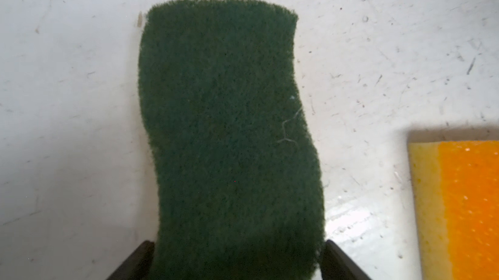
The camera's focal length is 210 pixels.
Can you tell me whether the yellow sponge at (470,177) is more than 20 centimetres from the gripper's fingertips in a straight line? Answer in JSON. -> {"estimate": false}
Quick one: in the image, is the wavy dark-green-on-yellow sponge at (241,234) right of the yellow sponge at (470,177) or left of it? Answer in JSON. -> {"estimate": "left"}
Which way in the image, up or down, should the robot move the wavy dark-green-on-yellow sponge at (241,234) to put it at the yellow sponge at (470,177)? Answer in JSON. -> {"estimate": "up"}
